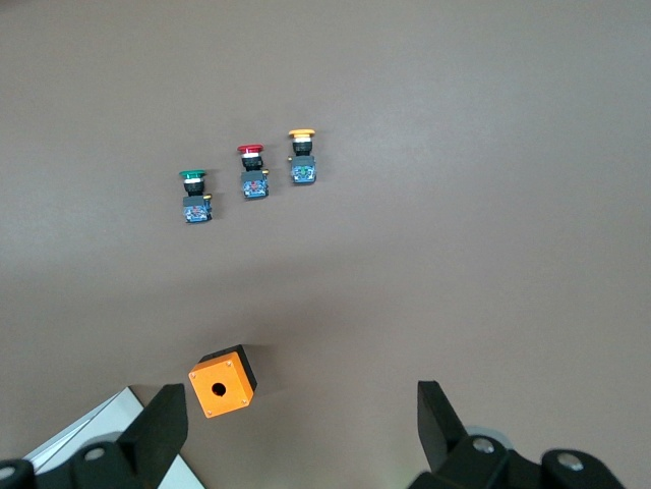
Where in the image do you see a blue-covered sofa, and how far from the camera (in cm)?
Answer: I can't see the blue-covered sofa here.
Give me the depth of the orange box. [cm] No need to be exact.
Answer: 60 cm
